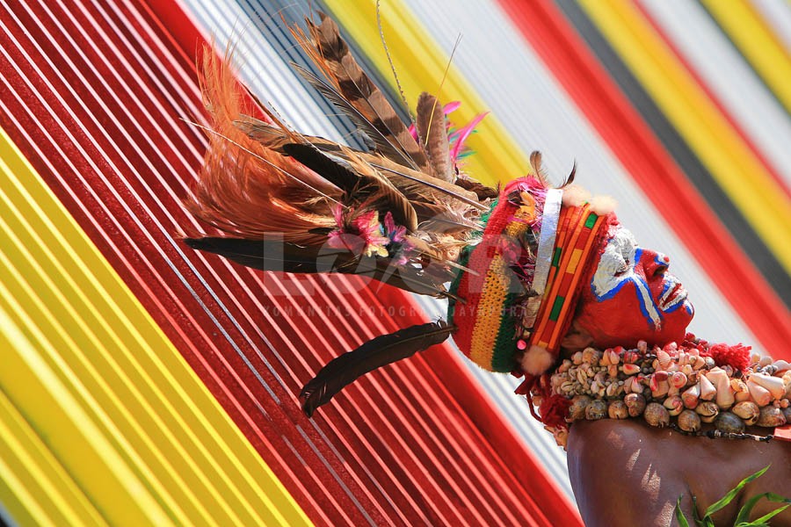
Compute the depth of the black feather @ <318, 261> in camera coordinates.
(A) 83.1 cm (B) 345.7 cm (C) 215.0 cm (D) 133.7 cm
D
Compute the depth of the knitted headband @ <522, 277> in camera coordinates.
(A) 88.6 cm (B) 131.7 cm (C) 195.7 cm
B
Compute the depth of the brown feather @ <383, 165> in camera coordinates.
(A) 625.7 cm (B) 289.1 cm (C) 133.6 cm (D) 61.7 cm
C
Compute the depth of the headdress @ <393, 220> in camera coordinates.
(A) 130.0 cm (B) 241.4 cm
A
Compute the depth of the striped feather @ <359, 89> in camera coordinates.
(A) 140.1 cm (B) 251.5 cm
A
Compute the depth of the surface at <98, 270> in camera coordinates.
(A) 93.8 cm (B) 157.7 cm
B
